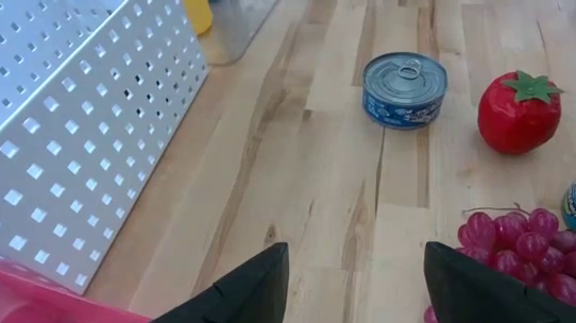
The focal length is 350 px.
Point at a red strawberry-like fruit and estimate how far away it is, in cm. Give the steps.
Position in the image: (519, 111)
Endpoints: (517, 154), (521, 72)
Size in pixels = sqrt((521 - 517)^2 + (154 - 72)^2) = 82 px
True size: about 7.1 cm
Distance = focal length * true size / size in pixels = 350 * 7.1 / 82 = 30.3 cm
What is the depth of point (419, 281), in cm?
25.5
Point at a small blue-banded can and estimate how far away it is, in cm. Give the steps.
Position in the image: (405, 75)
Endpoints: (364, 89), (445, 92)
Size in pixels = sqrt((445 - 364)^2 + (92 - 89)^2) = 81 px
True size: about 7.7 cm
Distance = focal length * true size / size in pixels = 350 * 7.7 / 81 = 33.3 cm
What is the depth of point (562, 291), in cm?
20.9
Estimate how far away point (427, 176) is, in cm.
31.0
